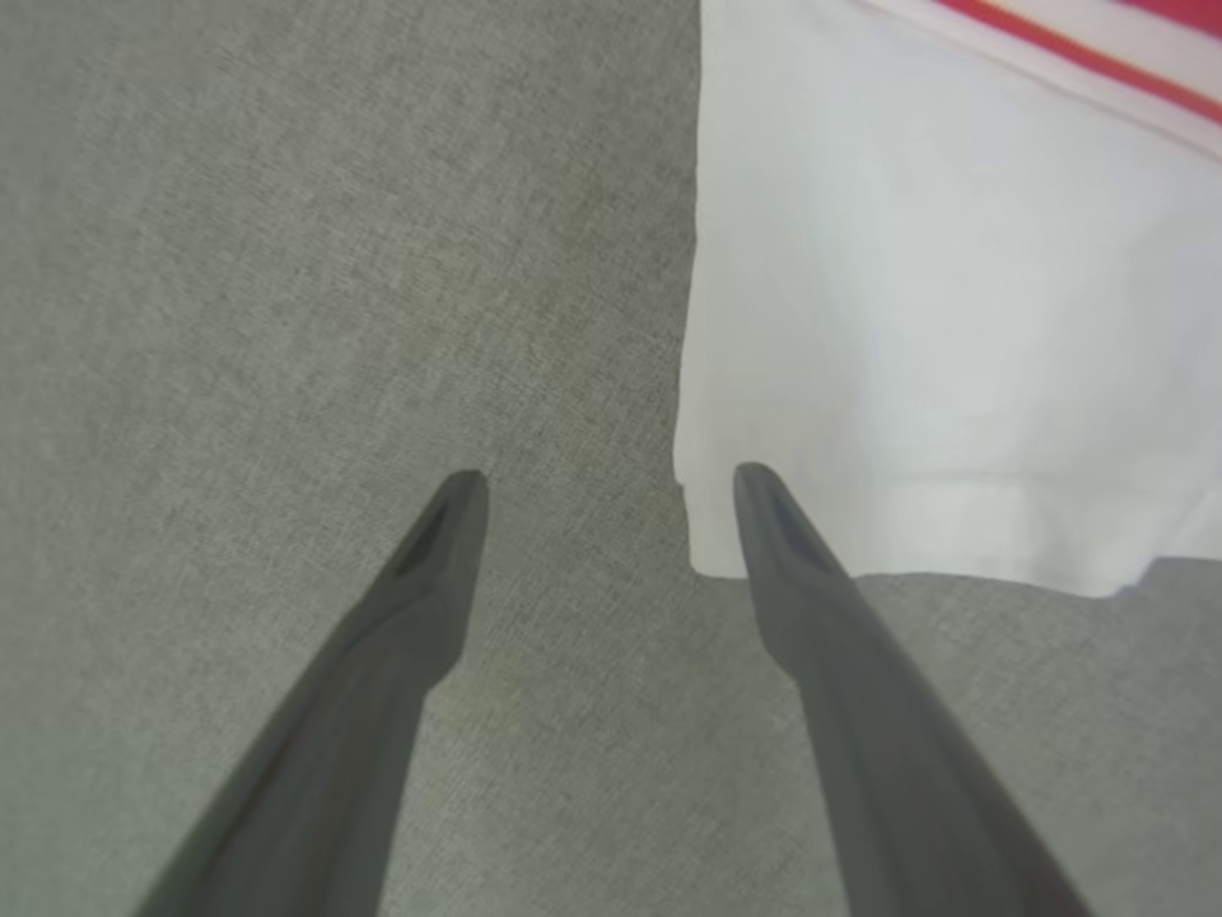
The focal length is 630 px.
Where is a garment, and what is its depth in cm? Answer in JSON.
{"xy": [1032, 320], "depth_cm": 12.8}
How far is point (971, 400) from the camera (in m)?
0.13
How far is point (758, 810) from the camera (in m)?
0.15
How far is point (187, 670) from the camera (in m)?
0.17
